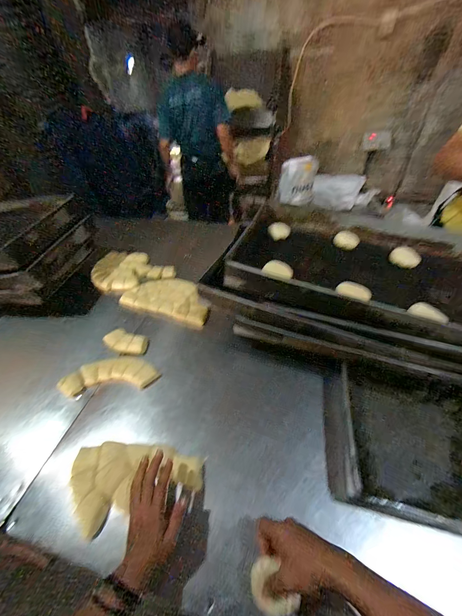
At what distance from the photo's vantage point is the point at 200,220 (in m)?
2.09

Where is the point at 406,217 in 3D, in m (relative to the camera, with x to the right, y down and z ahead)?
(1.357, -0.698, 1.932)

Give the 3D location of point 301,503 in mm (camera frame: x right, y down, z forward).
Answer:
(130, 361, 463)

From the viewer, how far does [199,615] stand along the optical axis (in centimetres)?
37.7

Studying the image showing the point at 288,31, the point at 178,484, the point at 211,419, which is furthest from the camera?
the point at 288,31

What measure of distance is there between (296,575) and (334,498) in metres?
0.16

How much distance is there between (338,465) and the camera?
492 mm

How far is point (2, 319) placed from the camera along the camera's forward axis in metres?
0.83

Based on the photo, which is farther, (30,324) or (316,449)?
(30,324)

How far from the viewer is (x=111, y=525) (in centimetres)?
45.0

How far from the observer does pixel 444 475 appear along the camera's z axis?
0.48 metres

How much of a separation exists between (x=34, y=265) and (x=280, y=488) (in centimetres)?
90.0

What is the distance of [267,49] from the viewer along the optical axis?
2.07 meters

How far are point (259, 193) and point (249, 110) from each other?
647 millimetres

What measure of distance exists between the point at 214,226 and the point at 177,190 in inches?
15.94

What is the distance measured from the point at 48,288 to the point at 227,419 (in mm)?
756

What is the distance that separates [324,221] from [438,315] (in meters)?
0.39

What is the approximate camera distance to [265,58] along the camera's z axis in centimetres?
209.9

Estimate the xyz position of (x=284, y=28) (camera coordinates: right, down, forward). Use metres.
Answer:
(0.426, -2.206, 1.981)

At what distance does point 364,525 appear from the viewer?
0.45m

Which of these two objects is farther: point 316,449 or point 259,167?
point 259,167

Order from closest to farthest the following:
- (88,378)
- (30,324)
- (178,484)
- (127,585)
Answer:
(127,585)
(178,484)
(88,378)
(30,324)

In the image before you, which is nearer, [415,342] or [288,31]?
[415,342]
